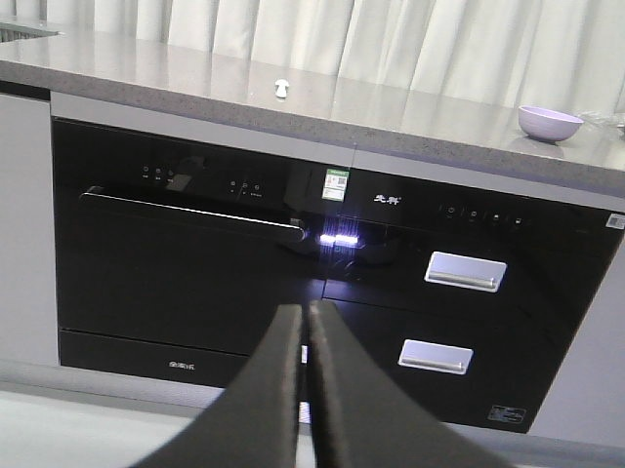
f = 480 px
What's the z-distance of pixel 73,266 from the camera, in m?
Estimated at 1.053 m.
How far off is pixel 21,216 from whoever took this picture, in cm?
Close to 100.5 cm.
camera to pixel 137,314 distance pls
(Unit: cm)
About 110.5 cm from the camera.
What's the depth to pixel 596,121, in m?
1.501 m, roughly.
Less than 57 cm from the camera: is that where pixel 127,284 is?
no
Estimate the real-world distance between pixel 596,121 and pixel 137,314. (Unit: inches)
Roughly 56.3 in in a straight line.
